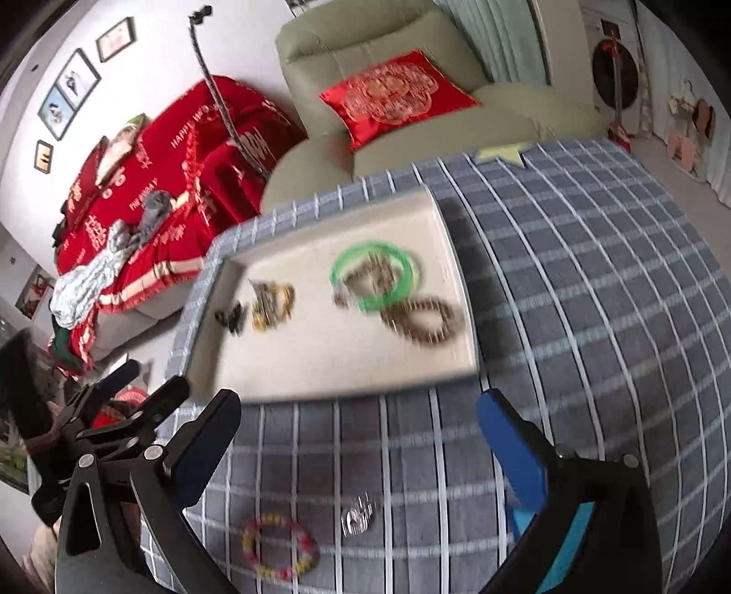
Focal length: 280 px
Prompt: farther from camera: pixel column 331, row 272 than pixel column 357, row 386? (yes/no)
Response: Yes.

Prompt: More than 59 cm between the camera and pixel column 160, row 143? (yes/no)
Response: Yes.

Prompt: Give me the range from the camera to pixel column 292, row 324. Tell me briefly.
Response: Roughly 28.3 cm.

Prompt: I want to know how far pixel column 387, row 200 is from pixel column 393, row 154. Tell me briefly.
Response: Estimated: 40.1 cm.

Prompt: the depth at pixel column 393, row 154? Tell me briefly.
Response: Maybe 59.7 cm.

Prompt: Seen from the camera, which is farther off, pixel column 387, row 200 or pixel column 138, row 236? Tell me briefly.
Response: Probably pixel column 138, row 236.

